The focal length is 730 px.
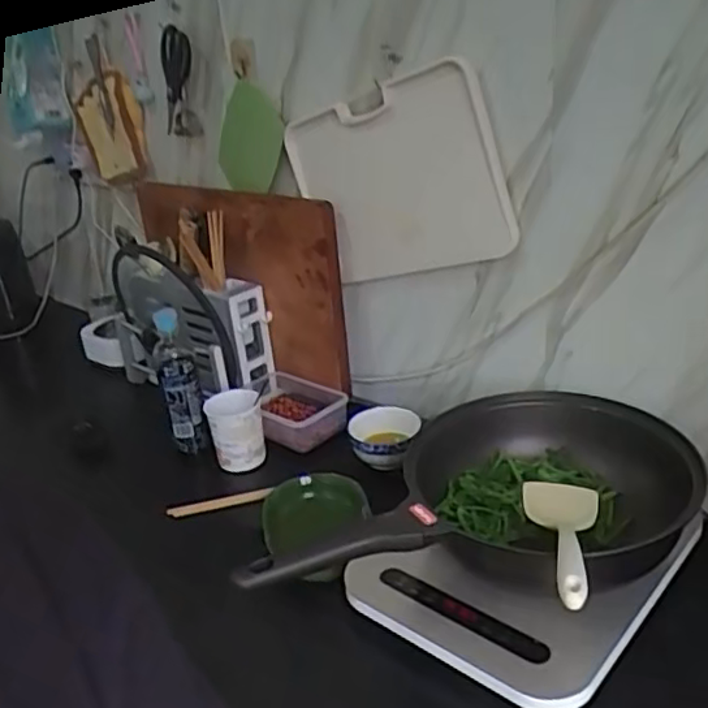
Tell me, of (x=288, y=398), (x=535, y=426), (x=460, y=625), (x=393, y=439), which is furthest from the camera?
(x=288, y=398)

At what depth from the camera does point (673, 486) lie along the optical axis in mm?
823

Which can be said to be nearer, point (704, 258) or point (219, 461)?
point (704, 258)

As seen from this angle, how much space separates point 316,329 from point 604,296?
17.79 inches

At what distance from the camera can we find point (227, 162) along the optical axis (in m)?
1.17

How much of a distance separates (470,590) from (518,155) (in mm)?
547

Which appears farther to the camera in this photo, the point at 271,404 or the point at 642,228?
the point at 271,404

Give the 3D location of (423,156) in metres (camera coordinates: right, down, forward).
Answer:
(0.091, -0.257, 0.952)

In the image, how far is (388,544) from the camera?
0.72m

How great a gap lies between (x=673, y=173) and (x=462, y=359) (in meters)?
0.38

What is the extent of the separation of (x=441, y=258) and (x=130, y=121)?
0.62 meters

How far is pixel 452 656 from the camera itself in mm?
717

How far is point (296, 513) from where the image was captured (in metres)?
0.95

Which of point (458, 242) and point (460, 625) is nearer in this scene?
point (460, 625)

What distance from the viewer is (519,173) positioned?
962mm

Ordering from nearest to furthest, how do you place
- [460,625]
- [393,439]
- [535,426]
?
[460,625]
[535,426]
[393,439]

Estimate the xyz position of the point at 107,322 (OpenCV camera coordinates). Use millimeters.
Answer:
(-462, -60, 1366)

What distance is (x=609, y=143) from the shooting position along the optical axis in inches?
33.45

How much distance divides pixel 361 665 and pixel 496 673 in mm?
196

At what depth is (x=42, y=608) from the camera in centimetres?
24.0

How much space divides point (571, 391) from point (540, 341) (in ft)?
0.25

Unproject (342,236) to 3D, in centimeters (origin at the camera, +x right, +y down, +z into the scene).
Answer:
(-1.7, -17.7, 109.5)

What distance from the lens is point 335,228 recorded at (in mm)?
1047
